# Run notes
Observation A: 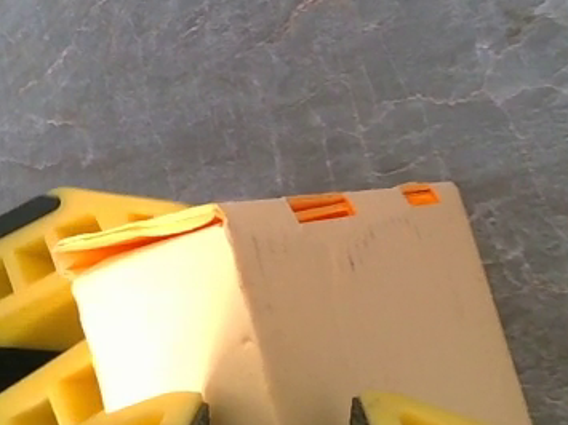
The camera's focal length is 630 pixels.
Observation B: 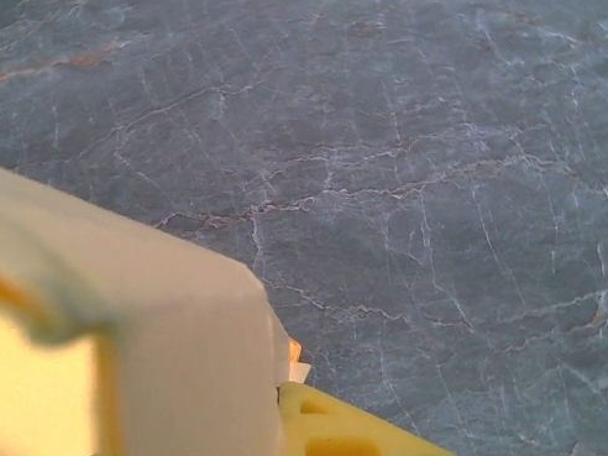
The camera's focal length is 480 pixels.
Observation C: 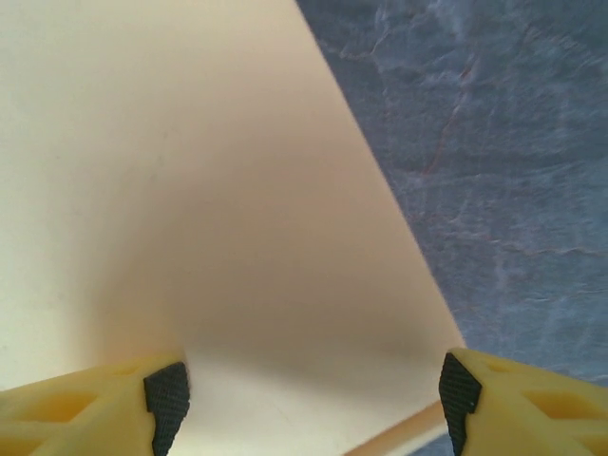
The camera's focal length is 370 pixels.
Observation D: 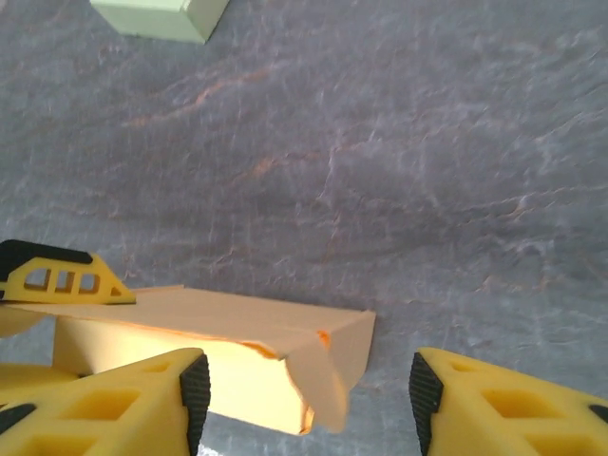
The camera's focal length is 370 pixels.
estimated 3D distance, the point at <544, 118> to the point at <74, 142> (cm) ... 45
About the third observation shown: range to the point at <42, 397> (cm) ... 7
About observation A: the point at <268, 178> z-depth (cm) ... 22
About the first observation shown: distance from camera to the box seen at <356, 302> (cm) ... 11
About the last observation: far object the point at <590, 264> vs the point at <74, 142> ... point at <74, 142>
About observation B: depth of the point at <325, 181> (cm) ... 21
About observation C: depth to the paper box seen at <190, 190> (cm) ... 12
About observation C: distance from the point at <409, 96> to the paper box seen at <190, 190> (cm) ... 8
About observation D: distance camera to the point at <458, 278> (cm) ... 24
